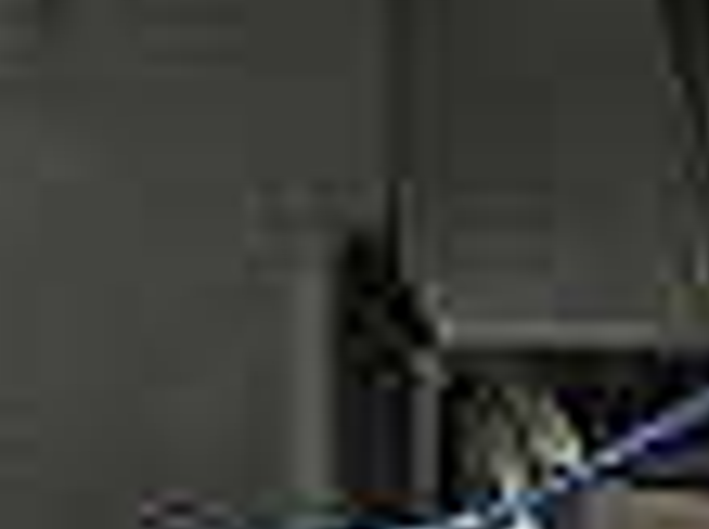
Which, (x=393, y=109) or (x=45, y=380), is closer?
(x=45, y=380)

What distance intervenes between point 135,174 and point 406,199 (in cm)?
11.6

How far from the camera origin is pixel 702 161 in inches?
21.58

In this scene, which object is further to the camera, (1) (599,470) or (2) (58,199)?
(2) (58,199)

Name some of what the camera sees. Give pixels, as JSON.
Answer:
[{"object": "thin blue cable", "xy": [676, 419]}]

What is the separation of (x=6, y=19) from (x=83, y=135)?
0.050 metres

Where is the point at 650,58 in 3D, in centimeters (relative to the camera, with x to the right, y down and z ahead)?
(14.3, -9.9, 55.2)

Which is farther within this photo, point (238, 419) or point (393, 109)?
point (393, 109)

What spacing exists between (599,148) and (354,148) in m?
0.138

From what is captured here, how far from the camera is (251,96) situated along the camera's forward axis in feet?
1.448

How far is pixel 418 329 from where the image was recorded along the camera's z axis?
1.345ft

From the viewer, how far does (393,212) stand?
1.569 feet

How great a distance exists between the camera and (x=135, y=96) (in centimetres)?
43.0

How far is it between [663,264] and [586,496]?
21.0cm

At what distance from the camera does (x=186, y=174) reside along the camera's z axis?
430 mm

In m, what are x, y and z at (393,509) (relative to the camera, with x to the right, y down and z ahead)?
(0.013, 0.081, 0.398)

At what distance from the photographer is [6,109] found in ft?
1.367

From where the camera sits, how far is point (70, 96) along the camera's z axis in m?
0.424
